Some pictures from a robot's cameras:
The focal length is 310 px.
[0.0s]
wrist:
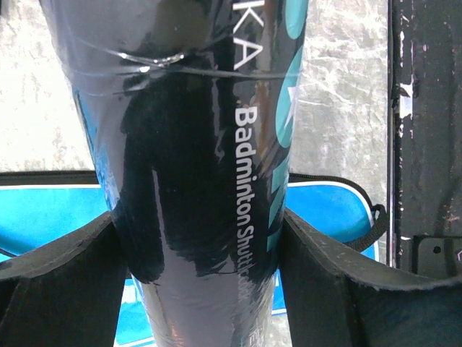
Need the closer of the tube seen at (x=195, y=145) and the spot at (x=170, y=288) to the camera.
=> The tube seen at (x=195, y=145).
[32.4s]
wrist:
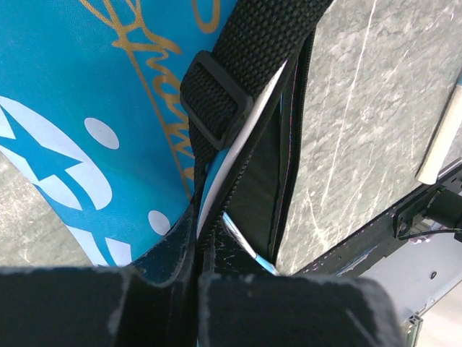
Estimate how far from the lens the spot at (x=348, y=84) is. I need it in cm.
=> 37.0 centimetres.
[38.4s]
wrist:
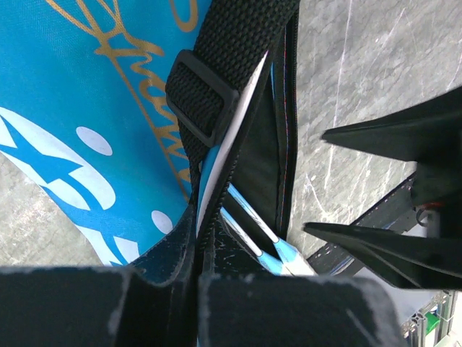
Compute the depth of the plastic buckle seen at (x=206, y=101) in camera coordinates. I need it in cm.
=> 10.3 centimetres.
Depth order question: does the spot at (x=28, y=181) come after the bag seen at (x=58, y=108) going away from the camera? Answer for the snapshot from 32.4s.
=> Yes.
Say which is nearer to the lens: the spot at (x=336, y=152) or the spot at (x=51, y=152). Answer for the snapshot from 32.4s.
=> The spot at (x=51, y=152).
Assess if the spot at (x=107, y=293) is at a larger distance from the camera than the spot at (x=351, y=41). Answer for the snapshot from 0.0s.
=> No.
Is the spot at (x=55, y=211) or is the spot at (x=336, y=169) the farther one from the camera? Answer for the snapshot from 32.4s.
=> The spot at (x=336, y=169).
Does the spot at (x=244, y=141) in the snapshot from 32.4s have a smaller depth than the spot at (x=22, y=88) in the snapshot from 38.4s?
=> Yes.
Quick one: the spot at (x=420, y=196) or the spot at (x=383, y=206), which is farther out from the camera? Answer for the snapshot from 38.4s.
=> The spot at (x=383, y=206).
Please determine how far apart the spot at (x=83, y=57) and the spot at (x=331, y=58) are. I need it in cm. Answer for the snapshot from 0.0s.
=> 25.9 centimetres.
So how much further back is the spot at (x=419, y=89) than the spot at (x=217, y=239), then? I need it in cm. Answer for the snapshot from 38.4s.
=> 33.1 centimetres.
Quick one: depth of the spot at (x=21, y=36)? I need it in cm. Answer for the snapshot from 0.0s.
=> 31.3 centimetres.
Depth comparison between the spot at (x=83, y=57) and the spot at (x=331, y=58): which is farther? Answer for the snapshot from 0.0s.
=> The spot at (x=331, y=58).
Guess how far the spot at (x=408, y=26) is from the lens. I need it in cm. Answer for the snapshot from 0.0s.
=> 27.9 centimetres.
